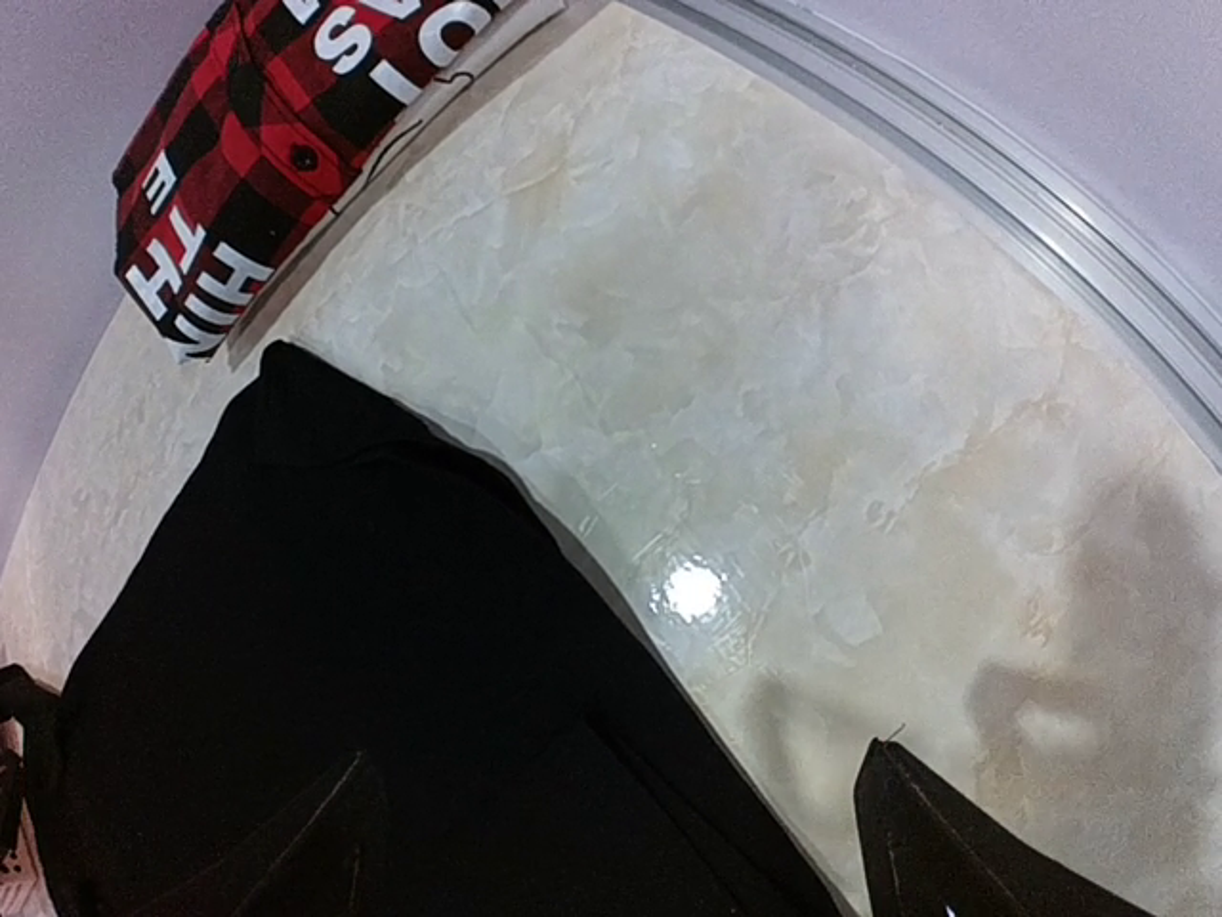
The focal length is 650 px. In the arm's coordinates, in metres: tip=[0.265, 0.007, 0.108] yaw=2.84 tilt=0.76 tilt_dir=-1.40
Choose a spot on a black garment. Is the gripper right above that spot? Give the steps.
Black garment: at (350, 591)
Spot straight below the gripper: (757, 698)
Offset right in the picture ≈ -0.162 m
Offset up in the picture ≈ 0.035 m
Picture right, in the arm's axes = (cos(yaw), sin(yaw)) = (cos(2.84), sin(2.84)) = (-0.955, 0.297)
Picture up, in the arm's axes = (-sin(yaw), cos(yaw)) = (-0.297, -0.955)
Move = offset right * picture right + offset up * picture up = -0.162 * (-0.955, 0.297) + 0.035 * (-0.297, -0.955) = (0.144, -0.082) m
Target = tip + move = (0.265, 0.007) + (0.144, -0.082) = (0.409, -0.075) m
Length of the move = sqrt(0.144^2 + (-0.082)^2) = 0.166 m
Lined up (within 0.02 m)? 0.166 >= 0.02, so no
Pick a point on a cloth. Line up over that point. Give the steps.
Cloth: at (264, 125)
Spot straight below the gripper: (757, 698)
Offset right in the picture ≈ -0.190 m
Offset up in the picture ≈ 0.243 m
Picture right, in the arm's axes = (cos(yaw), sin(yaw)) = (cos(2.84), sin(2.84)) = (-0.955, 0.297)
Picture up, in the arm's axes = (-sin(yaw), cos(yaw)) = (-0.297, -0.955)
Move = offset right * picture right + offset up * picture up = -0.190 * (-0.955, 0.297) + 0.243 * (-0.297, -0.955) = (0.109, -0.288) m
Target = tip + move = (0.265, 0.007) + (0.109, -0.288) = (0.374, -0.281) m
Length of the move = sqrt(0.109^2 + (-0.288)^2) = 0.308 m
Already lined up (within 0.02 m)? 0.308 >= 0.02, so no
